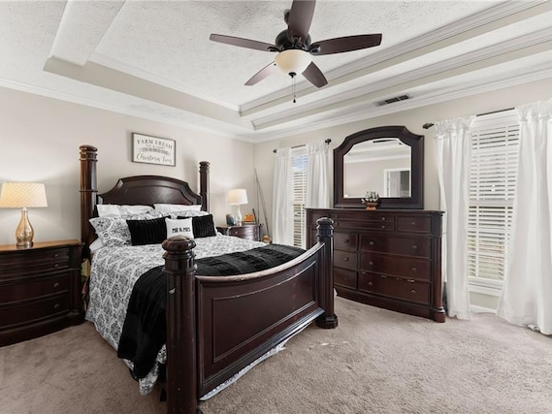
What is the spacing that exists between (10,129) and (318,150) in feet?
12.4

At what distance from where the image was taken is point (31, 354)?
2156 mm

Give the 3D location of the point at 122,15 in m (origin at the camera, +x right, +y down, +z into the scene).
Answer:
(-1.28, -1.60, 2.19)

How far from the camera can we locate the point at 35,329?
95.5 inches

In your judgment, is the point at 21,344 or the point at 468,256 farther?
the point at 468,256

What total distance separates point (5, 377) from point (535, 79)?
517cm

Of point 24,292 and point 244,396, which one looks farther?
point 24,292

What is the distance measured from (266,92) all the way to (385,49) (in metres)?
1.62

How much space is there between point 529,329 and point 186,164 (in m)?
4.56

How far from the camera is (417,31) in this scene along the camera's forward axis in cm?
247

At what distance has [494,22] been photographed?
2221 mm

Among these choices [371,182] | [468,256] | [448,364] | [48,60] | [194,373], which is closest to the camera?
[194,373]

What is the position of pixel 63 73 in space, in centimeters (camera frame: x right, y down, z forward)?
(-214, -135, 263)

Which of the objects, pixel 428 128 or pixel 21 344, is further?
pixel 428 128

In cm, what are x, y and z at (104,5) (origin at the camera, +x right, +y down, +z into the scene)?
(-122, -143, 186)

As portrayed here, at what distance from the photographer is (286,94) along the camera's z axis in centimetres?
373

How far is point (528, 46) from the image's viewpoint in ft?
7.85

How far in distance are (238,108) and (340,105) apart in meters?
1.64

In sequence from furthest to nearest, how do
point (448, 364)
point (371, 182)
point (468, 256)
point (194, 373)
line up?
1. point (371, 182)
2. point (468, 256)
3. point (448, 364)
4. point (194, 373)

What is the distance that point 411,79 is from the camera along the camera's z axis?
9.95 feet

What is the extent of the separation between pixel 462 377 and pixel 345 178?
2645 millimetres

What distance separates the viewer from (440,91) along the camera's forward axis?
313 centimetres

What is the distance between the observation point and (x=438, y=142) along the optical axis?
3.19 metres
